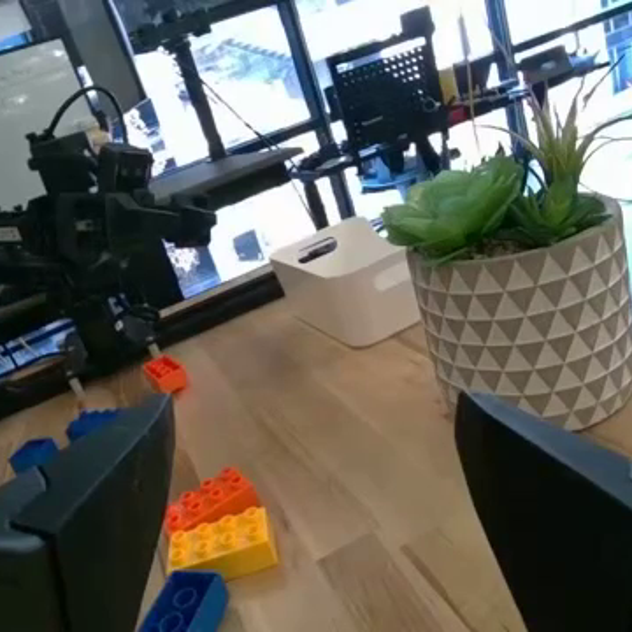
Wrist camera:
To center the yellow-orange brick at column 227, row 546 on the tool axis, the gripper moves 0.03 meters to the left and 0.19 meters down.
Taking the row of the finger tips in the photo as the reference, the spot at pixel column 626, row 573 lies below it.
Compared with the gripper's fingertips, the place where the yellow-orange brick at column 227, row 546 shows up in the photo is lower.
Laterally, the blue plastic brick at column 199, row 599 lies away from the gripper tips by 0.05 meters to the left.
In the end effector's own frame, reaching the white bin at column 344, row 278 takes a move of 0.06 meters to the right, 0.10 meters down and 0.42 meters forward.
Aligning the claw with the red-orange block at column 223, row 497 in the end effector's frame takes 0.04 meters to the left and 0.19 meters down.
